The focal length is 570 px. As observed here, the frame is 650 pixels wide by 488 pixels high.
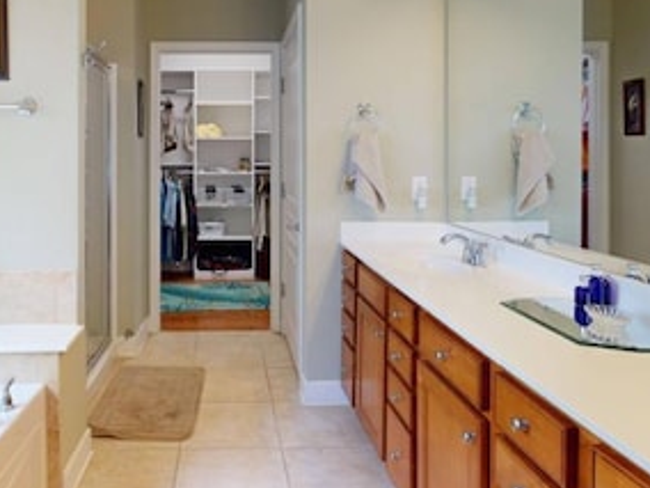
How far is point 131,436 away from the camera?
8.63 feet

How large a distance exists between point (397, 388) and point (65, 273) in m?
1.39

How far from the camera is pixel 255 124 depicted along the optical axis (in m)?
6.47

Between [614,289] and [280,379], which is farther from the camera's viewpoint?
[280,379]

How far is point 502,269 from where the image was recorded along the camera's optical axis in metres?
2.54

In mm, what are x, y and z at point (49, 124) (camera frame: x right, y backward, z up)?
(-1136, -2177, 488)

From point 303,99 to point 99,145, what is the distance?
3.93 ft

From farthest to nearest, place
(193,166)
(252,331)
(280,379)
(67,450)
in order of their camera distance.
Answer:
(193,166) > (252,331) > (280,379) > (67,450)

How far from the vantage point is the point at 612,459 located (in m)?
1.08

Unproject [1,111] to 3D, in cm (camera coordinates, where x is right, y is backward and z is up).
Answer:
(-132, -212, 54)

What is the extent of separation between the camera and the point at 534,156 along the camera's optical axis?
2494 mm

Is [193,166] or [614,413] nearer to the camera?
[614,413]

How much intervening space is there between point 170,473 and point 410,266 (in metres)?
1.32

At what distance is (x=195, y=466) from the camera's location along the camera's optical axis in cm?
243

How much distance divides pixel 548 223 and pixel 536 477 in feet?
4.35

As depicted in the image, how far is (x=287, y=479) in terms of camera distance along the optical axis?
2.40 m

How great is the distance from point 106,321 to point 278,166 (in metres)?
1.69

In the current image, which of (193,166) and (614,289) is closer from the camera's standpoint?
(614,289)

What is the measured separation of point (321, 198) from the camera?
307 cm

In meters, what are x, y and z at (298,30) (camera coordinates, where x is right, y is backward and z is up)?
(-0.17, -3.23, 1.21)

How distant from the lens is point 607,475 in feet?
3.59

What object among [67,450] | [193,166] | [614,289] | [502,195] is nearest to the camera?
[614,289]

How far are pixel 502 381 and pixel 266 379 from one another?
2250 mm
